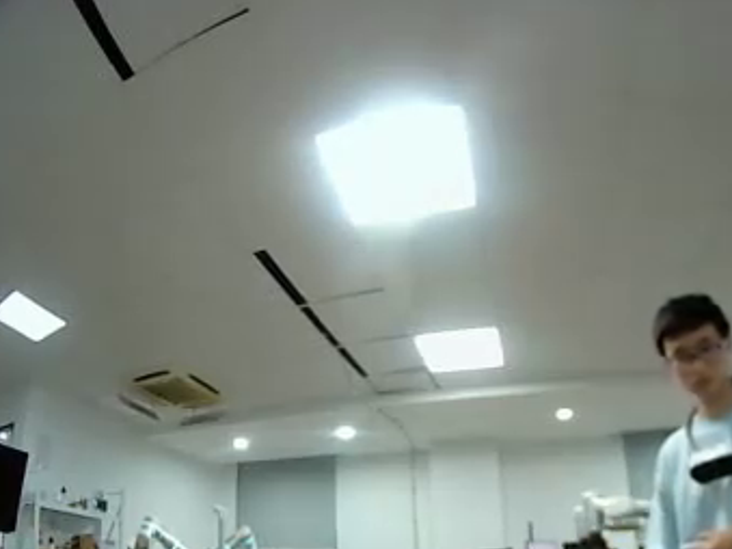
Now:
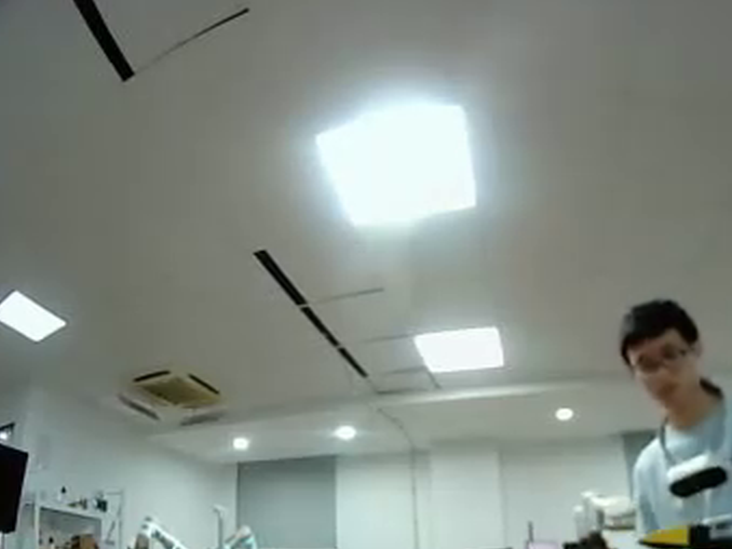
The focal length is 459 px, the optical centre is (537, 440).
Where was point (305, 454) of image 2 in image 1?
[305, 454]
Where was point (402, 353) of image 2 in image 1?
[402, 353]
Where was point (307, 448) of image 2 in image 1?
[307, 448]
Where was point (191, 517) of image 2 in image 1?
[191, 517]
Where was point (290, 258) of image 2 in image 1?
[290, 258]
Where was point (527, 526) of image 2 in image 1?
[527, 526]
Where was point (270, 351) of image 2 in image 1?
[270, 351]
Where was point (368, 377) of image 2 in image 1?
[367, 377]
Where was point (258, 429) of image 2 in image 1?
[257, 429]
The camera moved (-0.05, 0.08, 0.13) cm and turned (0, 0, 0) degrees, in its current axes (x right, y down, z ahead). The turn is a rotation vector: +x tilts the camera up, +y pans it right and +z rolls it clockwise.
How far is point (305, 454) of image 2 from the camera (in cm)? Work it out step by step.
Match in image 1: (305, 454)
Lens distortion: too large to triangulate
Estimated depth ≈ 492.0 cm
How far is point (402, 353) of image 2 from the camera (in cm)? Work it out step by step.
Match in image 1: (402, 353)
Lens distortion: small
With the camera's turn undone = (402, 353) rotated by (0, 0, 0) degrees = (402, 353)
Disparity in x = 402 - 402 = 0 px, too small to triangulate
Estimated depth ≈ 330.2 cm
